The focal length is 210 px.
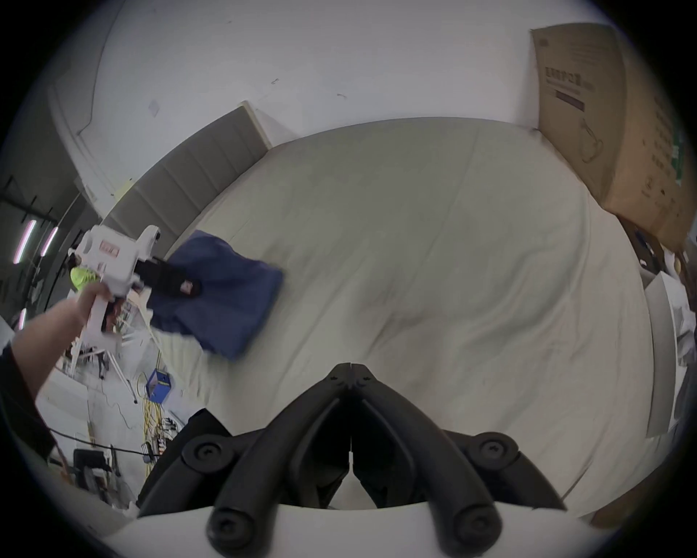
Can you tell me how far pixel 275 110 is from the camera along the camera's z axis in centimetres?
89.9

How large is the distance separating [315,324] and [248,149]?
3.991 ft

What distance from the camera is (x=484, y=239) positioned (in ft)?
0.875

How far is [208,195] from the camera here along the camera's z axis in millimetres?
834

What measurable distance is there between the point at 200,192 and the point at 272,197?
22.94 inches

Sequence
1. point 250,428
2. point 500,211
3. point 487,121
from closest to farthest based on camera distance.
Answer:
1. point 250,428
2. point 500,211
3. point 487,121

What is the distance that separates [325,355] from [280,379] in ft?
0.233

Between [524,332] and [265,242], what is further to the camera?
[265,242]

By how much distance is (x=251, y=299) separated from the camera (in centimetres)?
32.0

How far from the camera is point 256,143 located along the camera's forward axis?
1.007 m

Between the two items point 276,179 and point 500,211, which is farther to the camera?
point 276,179

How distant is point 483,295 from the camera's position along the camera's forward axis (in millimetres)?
223

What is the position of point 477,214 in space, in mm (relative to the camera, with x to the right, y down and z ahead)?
(222, -112, 298)

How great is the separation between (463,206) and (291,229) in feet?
1.123

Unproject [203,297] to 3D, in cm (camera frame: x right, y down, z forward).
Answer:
(-25.1, 3.2, 30.3)

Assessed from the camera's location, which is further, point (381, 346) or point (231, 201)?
point (231, 201)

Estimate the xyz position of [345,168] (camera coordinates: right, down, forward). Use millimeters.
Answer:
(-9, -312, 528)

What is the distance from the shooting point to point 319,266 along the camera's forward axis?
33.4 cm

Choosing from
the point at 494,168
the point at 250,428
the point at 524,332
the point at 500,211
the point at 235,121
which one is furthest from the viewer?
the point at 235,121

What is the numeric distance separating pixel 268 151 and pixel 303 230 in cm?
108.0

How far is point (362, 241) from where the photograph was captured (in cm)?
33.7

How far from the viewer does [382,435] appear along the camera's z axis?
6.0 cm

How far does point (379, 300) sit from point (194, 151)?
1.115 metres
